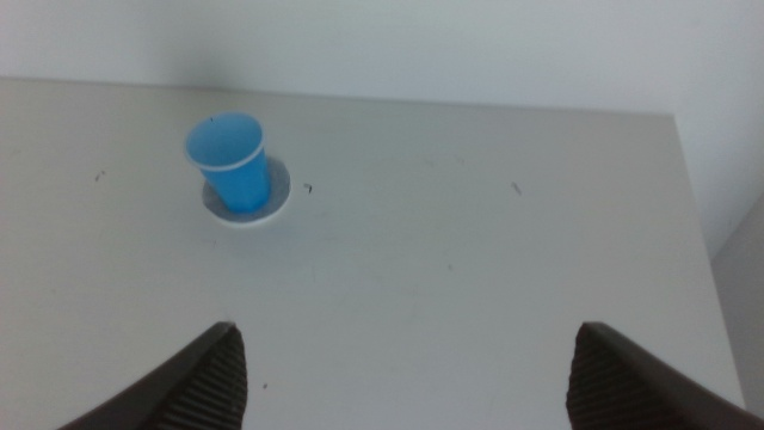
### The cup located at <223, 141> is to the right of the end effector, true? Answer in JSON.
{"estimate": false}

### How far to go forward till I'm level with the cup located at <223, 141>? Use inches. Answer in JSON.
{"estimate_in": 14.4}

